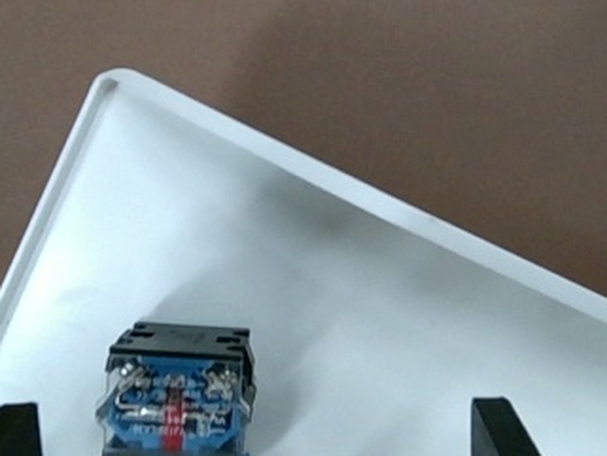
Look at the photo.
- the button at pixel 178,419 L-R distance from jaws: left: 2 centimeters
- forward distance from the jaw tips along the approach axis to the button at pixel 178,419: 1 centimeter
